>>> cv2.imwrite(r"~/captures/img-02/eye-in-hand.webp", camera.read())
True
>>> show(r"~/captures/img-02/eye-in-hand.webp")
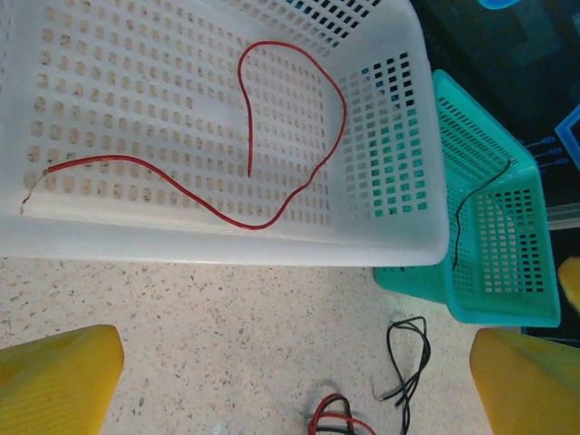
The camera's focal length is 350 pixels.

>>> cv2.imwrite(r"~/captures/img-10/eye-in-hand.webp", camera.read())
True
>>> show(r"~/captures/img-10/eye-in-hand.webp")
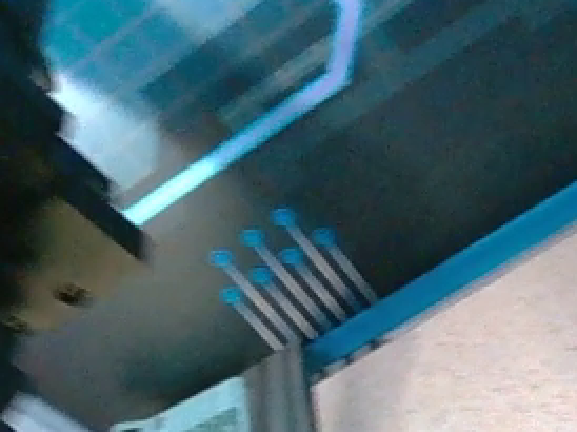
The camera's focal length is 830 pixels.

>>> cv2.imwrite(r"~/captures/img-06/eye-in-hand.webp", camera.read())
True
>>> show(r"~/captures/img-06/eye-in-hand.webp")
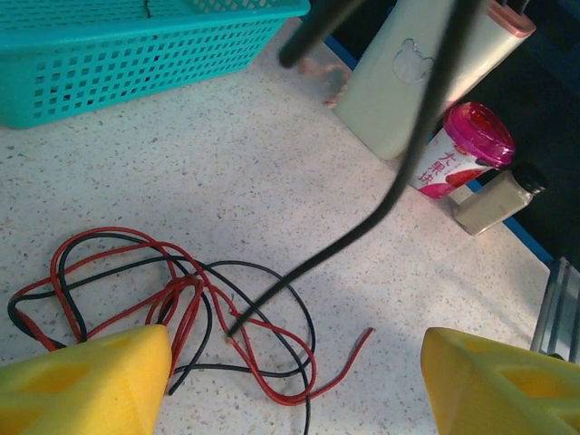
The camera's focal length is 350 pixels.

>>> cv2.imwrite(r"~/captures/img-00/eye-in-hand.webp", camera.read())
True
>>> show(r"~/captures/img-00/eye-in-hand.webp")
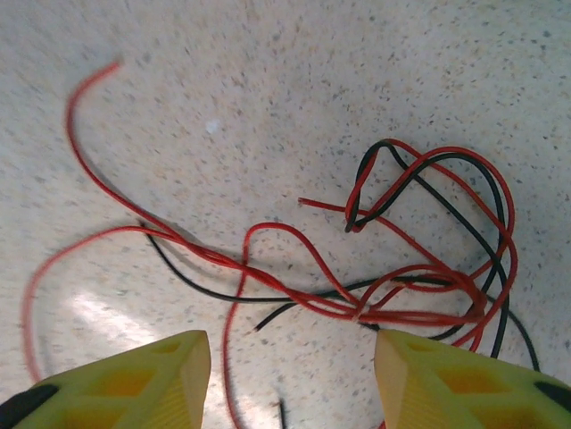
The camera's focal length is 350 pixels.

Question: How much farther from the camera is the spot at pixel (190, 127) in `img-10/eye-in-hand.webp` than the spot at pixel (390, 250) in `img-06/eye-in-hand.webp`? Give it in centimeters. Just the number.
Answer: 34.5

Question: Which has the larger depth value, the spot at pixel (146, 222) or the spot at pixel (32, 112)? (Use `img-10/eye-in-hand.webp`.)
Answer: spot at pixel (146, 222)

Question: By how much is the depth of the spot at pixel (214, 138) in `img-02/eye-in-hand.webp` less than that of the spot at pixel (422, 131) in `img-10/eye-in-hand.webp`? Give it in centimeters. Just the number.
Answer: 45.5

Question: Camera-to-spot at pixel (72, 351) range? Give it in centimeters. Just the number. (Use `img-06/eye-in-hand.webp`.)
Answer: 7.6

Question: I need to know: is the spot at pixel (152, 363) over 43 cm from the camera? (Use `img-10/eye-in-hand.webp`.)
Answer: Yep.

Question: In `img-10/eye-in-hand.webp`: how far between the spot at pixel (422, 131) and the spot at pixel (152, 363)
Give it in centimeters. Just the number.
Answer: 35.9

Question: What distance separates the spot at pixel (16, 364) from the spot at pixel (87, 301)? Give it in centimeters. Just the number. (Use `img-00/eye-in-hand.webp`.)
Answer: 5.9

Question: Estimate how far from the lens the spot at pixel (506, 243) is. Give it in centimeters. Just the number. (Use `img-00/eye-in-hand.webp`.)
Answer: 19.8

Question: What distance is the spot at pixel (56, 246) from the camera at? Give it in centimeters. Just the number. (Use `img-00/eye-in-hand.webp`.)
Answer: 22.1

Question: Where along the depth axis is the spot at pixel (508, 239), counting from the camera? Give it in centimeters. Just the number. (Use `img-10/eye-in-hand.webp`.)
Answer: 77.0

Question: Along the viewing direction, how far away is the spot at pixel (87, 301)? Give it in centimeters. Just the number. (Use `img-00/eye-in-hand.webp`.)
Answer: 21.8

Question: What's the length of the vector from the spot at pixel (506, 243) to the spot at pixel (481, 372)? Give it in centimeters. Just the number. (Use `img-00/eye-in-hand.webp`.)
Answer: 15.5

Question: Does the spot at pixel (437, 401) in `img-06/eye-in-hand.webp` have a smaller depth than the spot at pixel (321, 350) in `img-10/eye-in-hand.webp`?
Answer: Yep.

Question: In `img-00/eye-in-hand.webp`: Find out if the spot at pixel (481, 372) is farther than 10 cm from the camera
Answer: Nope.

